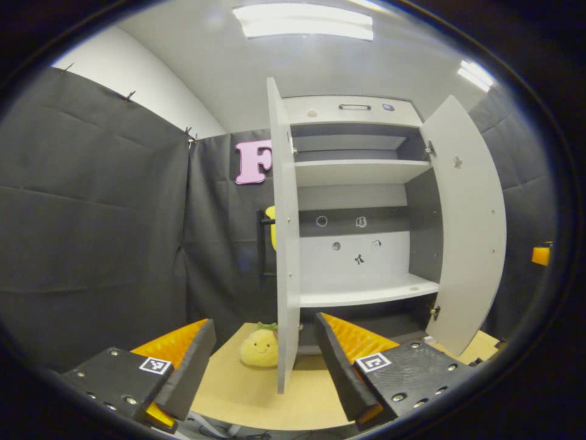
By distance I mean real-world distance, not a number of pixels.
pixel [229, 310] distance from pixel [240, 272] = 0.104 metres
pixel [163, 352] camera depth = 0.069 metres
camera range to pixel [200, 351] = 0.091 metres
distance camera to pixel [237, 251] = 0.361 metres
